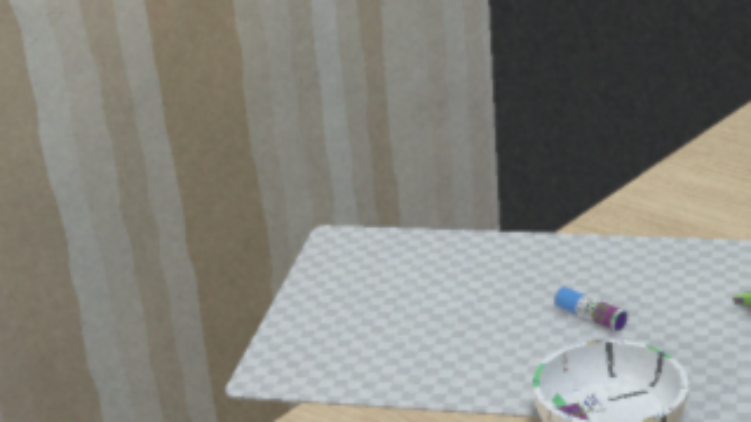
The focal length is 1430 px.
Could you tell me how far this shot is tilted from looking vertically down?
63°

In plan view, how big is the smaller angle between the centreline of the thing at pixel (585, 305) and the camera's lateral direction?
46°

